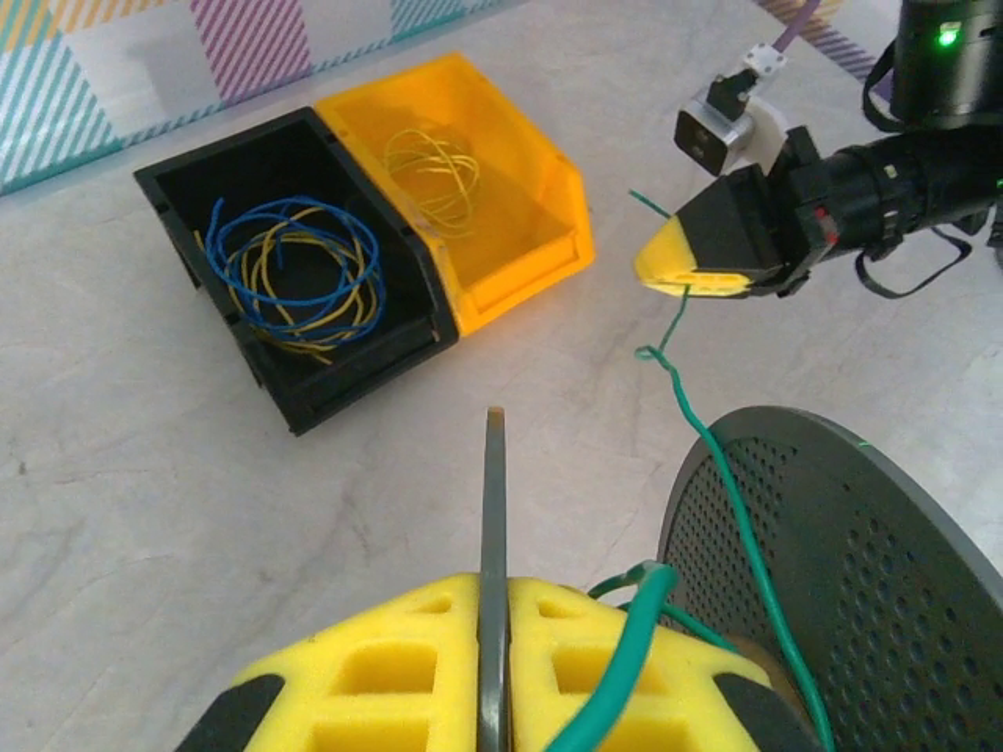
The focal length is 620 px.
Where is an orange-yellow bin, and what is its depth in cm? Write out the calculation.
Position in the image: (521, 267)
Opposite edges: (403, 72), (543, 288)
Size in the image = √((543 - 403)² + (288 - 72)²) = 257 px
Physical size ≈ 18.3 cm
Distance = focal length · physical size / size in the image = 620 · 18.3 / 257 = 44.1 cm
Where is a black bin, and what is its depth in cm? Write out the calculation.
Position in the image: (287, 157)
Opposite edges: (234, 137), (380, 382)
Size in the image = √((380 - 234)² + (382 - 137)²) = 285 px
Physical size ≈ 18.2 cm
Distance = focal length · physical size / size in the image = 620 · 18.2 / 285 = 39.6 cm
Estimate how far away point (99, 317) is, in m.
0.406
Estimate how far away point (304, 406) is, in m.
0.356
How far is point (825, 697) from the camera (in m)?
0.112
